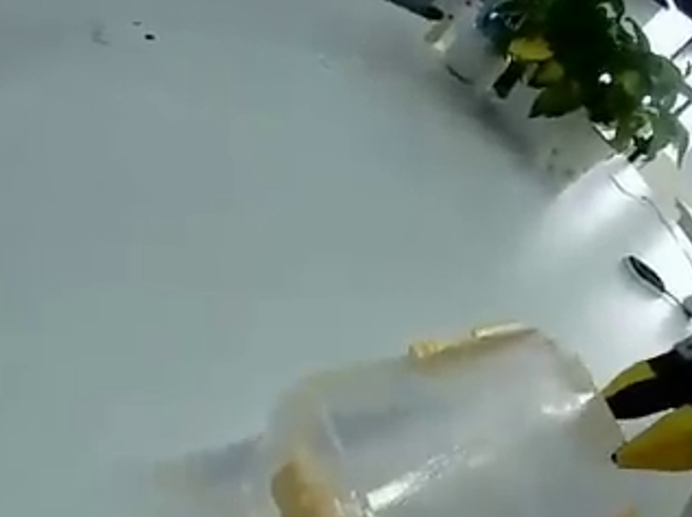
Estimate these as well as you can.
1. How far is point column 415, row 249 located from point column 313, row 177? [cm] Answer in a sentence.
From point column 415, row 249 to point column 313, row 177 it is 9.4 centimeters.
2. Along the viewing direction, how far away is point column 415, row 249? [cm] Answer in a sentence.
The distance between the lens and point column 415, row 249 is 34.6 centimeters.
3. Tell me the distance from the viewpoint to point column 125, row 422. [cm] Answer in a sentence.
Looking through the camera, point column 125, row 422 is about 16.6 centimeters away.
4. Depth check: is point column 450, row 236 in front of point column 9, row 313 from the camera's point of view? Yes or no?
No.
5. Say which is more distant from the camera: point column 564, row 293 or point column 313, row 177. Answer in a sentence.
Of point column 564, row 293 and point column 313, row 177, the one with the larger depth is point column 564, row 293.
